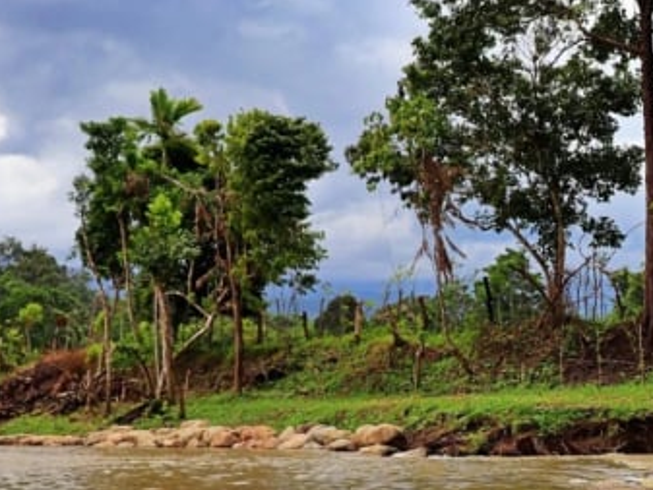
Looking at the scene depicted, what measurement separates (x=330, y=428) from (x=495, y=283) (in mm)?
9455

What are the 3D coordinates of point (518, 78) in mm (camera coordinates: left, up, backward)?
(-4509, 3933, -23644)

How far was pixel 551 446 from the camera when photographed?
16448 millimetres

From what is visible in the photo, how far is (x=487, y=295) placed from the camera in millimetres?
26980

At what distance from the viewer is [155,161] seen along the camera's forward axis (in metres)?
32.3

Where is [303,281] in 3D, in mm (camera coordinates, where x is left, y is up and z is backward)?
(693, -1138, -31609)

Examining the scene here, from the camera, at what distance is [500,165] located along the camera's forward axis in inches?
972

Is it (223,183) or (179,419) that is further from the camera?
(223,183)

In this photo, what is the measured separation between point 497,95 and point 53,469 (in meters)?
13.2

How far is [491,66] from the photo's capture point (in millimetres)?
23683

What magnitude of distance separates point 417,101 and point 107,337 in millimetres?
10272

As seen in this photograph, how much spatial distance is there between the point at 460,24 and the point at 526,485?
1380cm

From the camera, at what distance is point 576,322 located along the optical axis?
24046 millimetres

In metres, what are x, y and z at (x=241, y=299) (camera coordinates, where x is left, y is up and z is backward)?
(2.48, -1.60, -30.42)

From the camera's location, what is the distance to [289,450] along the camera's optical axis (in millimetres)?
19268

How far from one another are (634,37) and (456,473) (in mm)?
13482

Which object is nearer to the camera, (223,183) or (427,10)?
(427,10)

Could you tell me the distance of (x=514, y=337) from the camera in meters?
24.6

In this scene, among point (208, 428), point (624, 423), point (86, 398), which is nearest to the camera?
point (624, 423)

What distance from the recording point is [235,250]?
3050cm

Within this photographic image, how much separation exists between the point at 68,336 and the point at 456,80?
23750 millimetres

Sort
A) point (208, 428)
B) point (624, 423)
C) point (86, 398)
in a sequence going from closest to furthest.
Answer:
point (624, 423), point (208, 428), point (86, 398)

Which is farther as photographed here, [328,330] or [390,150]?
[328,330]
